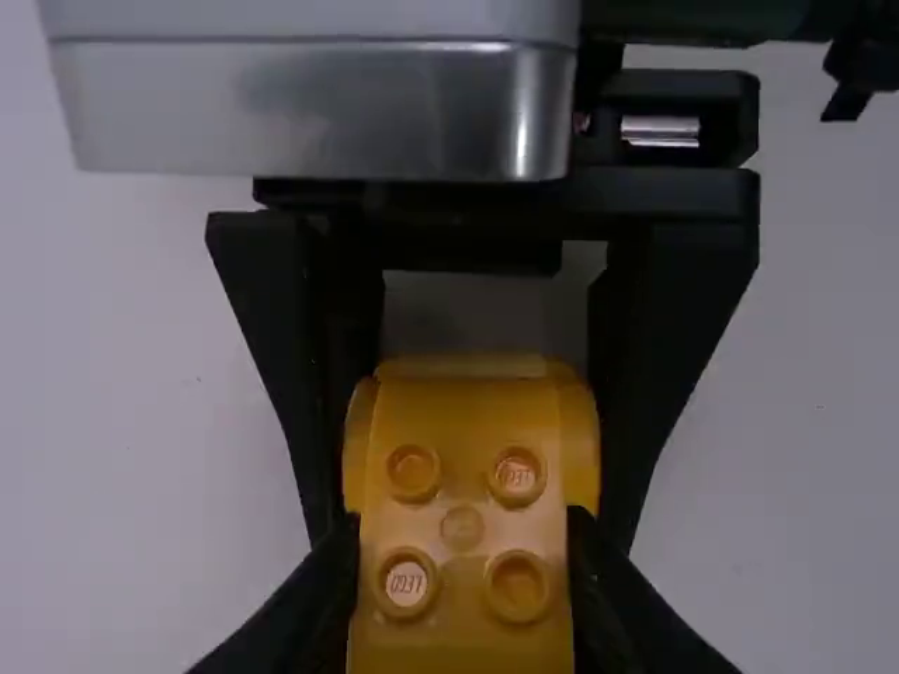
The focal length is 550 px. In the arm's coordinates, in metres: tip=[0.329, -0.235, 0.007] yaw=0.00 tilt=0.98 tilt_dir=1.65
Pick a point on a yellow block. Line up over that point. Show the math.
Yellow block: pixel (469, 452)
Where the gripper would land: (464, 541)
Gap right in the picture ≈ 0.002 m
Gap up in the picture ≈ 0.012 m
Picture right, in the arm's axes = (cos(yaw), sin(yaw)) = (cos(0.00), sin(0.00)) = (1.000, 0.000)
Picture up, in the arm's axes = (-sin(yaw), cos(yaw)) = (0.000, 1.000)
Move = gap right * picture right + gap up * picture up = 0.002 * (1.000, 0.000) + 0.012 * (0.000, 1.000) = (0.002, 0.012) m
Goal = tip + move = (0.329, -0.235) + (0.002, 0.012) = (0.331, -0.223) m
Length of the move = sqrt(0.002^2 + 0.012^2) = 0.012 m
Lined up already (within 0.02 m)? 0.012 < 0.02, so yes
